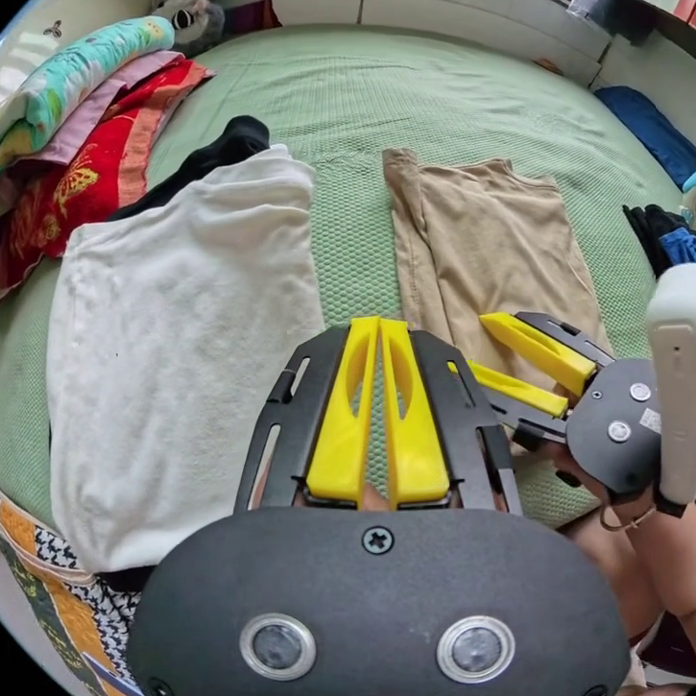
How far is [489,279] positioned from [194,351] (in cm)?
33.7

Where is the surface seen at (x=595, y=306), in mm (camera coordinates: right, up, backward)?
(378, 61, -297)

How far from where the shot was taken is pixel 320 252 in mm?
329

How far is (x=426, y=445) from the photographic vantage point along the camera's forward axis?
0.235ft

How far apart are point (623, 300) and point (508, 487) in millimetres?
526

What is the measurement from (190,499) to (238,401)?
10.7 centimetres

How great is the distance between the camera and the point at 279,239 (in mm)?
209

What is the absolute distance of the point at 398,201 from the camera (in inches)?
12.97

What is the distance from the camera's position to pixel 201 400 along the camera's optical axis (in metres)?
0.217

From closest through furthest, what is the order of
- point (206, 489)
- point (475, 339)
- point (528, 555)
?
point (528, 555) < point (206, 489) < point (475, 339)

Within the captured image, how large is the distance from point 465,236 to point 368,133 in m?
0.289

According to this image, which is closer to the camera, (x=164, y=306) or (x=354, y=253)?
(x=164, y=306)

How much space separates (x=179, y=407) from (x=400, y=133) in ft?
1.794

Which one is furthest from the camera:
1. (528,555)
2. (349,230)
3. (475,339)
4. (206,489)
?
(349,230)

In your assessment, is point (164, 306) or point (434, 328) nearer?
point (164, 306)

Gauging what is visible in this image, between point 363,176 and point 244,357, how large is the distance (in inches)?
13.22

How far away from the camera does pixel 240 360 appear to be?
22.6cm

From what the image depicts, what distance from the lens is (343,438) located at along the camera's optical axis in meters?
0.077

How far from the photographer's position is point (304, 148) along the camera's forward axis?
0.391m

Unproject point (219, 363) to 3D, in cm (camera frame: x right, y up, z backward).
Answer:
(-11.3, -1.4, -22.3)

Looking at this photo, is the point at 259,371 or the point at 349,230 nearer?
the point at 259,371

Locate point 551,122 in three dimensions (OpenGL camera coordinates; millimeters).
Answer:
(587, 683, -472)

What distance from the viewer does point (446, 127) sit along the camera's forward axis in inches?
16.36
